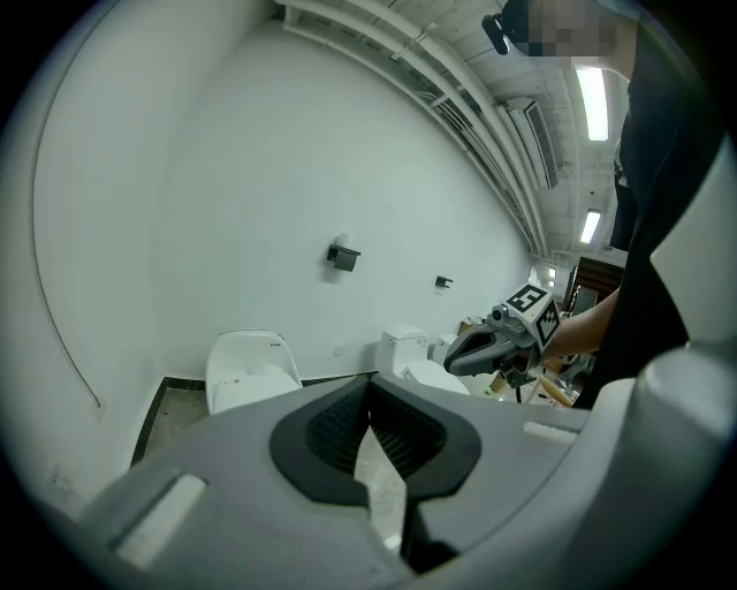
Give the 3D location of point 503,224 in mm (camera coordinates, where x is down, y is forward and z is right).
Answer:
(-1156, 2388, 2328)

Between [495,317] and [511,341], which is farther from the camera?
[495,317]

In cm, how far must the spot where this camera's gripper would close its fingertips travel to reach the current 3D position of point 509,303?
27.3

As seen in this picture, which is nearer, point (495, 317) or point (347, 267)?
point (495, 317)

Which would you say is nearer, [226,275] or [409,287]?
[226,275]

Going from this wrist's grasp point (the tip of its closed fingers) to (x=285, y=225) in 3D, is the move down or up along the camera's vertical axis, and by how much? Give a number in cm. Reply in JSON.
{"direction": "up", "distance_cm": 44.6}

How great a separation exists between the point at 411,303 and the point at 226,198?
1.62 meters

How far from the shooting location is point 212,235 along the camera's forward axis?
73.5 centimetres

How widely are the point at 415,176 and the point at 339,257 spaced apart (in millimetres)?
994

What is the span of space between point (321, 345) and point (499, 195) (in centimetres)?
300.8

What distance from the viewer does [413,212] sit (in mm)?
1373

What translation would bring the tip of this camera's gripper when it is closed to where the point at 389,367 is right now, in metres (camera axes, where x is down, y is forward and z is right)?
(0.487, 1.080, 0.160)

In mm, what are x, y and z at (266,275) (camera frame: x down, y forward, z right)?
(-96, 948, -593)

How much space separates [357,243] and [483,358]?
3.591 ft

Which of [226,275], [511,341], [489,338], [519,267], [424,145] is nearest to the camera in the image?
[511,341]

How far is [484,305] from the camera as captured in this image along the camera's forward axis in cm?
256.2

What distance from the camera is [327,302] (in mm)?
1192

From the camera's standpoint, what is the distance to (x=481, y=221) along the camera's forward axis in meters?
1.98

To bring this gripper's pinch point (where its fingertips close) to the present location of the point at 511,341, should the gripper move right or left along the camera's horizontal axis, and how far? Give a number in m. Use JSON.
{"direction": "right", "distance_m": 0.212}

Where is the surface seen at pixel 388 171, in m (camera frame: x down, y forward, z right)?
(-0.923, 1.162, 0.169)

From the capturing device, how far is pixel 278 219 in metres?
0.90

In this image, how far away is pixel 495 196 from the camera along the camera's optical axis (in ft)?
6.83

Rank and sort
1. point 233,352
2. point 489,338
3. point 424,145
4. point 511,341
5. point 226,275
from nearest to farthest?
point 511,341
point 489,338
point 233,352
point 226,275
point 424,145

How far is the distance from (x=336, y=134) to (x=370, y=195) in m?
0.48

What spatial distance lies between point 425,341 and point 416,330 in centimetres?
15.3

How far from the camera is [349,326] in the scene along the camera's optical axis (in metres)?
1.33

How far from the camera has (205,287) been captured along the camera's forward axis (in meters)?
0.77
